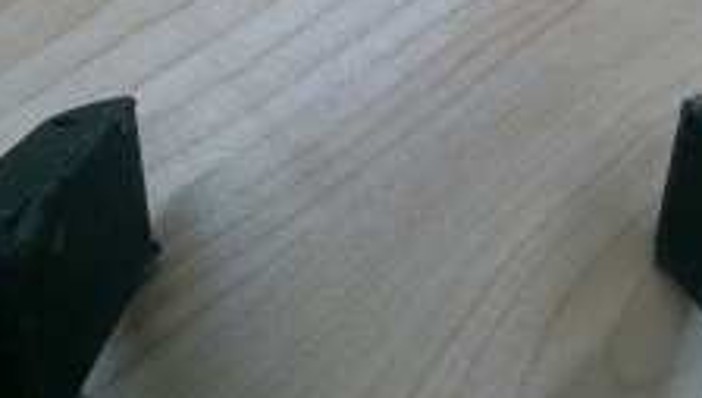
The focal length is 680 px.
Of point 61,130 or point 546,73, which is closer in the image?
point 61,130

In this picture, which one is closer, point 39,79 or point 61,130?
point 61,130

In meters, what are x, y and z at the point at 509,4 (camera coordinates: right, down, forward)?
(0.029, -0.035, 0.121)

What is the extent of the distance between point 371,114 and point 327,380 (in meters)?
0.043

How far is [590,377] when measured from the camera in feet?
0.324

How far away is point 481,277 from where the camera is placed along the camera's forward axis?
0.104 meters

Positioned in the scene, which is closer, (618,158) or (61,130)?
(61,130)

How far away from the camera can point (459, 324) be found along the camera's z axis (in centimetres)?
10.1

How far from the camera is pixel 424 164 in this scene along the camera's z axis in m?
0.110

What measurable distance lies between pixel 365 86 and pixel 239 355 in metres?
0.048

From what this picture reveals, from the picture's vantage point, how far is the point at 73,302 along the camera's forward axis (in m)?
0.075

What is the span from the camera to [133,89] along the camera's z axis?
115 millimetres

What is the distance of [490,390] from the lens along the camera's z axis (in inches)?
3.87

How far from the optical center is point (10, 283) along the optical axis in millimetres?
63

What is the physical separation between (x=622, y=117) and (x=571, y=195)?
0.057ft

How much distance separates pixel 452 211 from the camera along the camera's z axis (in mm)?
107

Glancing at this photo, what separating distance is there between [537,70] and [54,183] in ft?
0.263

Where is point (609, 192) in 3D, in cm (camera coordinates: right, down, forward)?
(4.1, -0.1, 10.8)

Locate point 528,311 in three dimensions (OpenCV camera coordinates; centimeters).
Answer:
(2.6, 1.7, 10.2)

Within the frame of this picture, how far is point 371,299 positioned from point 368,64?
0.133 feet
